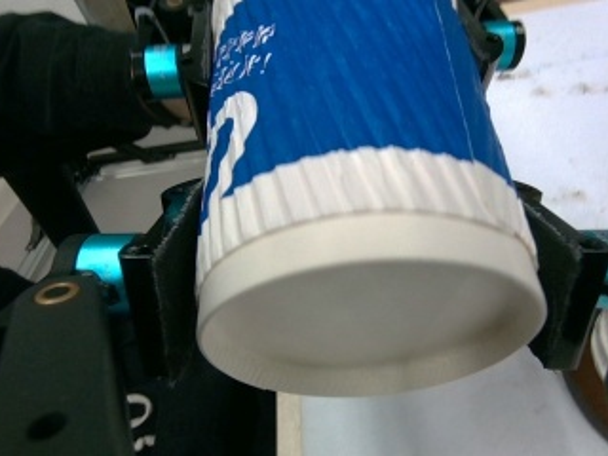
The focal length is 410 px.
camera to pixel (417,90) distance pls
Around 7.1 centimeters.

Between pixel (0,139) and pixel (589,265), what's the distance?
Around 39.5 centimeters.

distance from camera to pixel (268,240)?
Around 6.4 centimeters.

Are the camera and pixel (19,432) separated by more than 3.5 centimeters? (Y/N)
Y.

